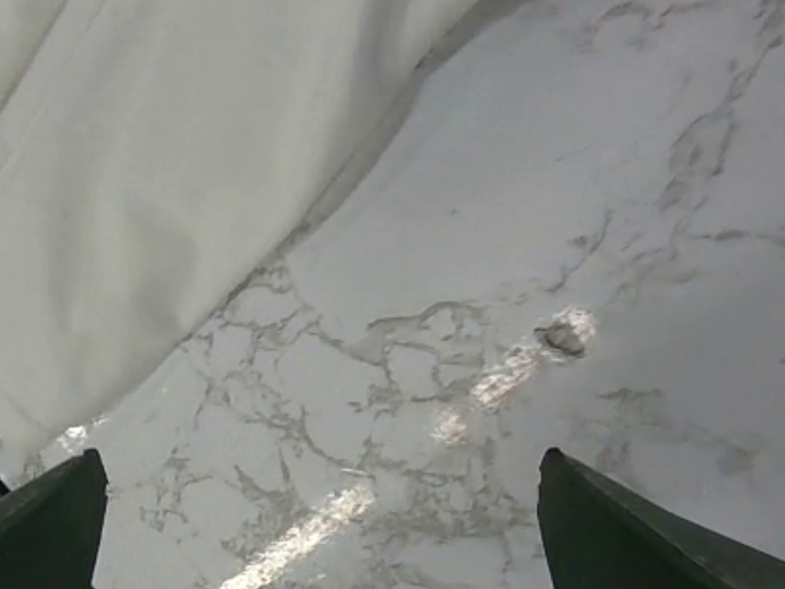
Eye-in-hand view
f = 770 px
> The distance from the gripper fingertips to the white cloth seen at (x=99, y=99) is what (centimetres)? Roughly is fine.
About 14 cm.
